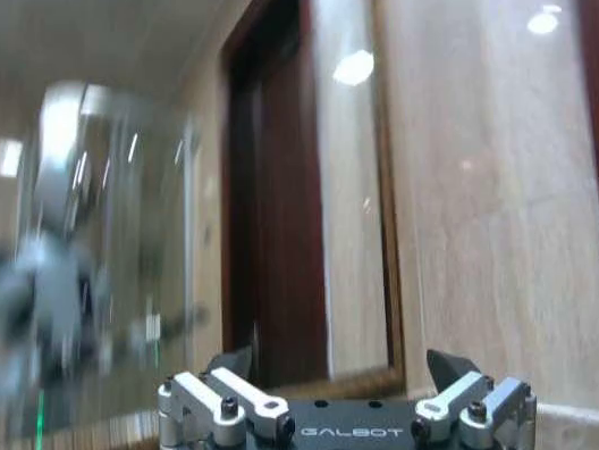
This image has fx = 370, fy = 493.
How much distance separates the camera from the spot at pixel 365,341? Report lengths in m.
about 1.013 m

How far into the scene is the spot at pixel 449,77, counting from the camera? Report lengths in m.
about 0.858 m

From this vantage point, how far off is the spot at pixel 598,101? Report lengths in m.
about 0.581 m

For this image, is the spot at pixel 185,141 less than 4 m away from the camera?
yes

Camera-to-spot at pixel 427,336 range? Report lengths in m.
about 0.849 m

